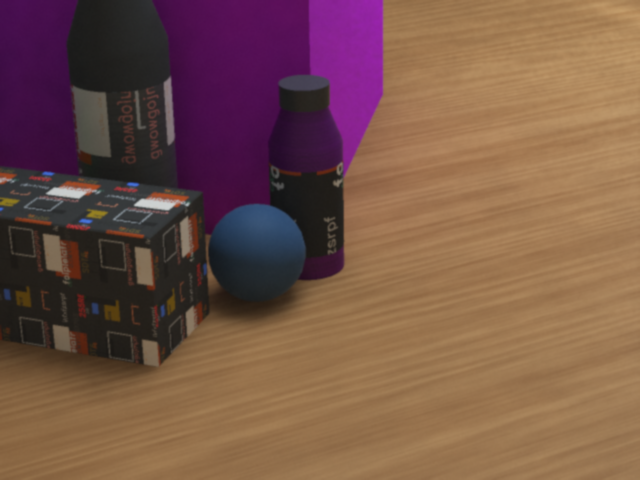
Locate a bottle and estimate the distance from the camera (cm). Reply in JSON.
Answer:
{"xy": [309, 172], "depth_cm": 83.0}

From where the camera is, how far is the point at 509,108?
3.738 feet

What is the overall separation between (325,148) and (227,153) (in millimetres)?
92

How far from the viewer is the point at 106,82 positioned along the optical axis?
32.49 inches

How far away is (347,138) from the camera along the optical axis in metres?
1.015

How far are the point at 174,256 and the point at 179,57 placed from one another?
0.544 ft

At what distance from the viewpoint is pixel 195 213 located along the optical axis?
2.568 ft

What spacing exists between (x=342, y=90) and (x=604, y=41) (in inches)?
16.27

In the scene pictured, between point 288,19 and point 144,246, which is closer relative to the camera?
point 144,246

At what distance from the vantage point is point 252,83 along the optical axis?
875 mm

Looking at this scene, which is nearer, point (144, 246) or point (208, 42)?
point (144, 246)

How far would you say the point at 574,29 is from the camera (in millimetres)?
1343

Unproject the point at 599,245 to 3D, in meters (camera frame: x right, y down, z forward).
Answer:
(0.176, 0.003, 0.897)

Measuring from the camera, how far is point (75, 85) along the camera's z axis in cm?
83.9

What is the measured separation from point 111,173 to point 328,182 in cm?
13.0

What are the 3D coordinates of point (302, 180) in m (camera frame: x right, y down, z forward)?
(-0.010, -0.035, 0.832)

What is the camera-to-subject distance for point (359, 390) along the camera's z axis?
73.8 centimetres
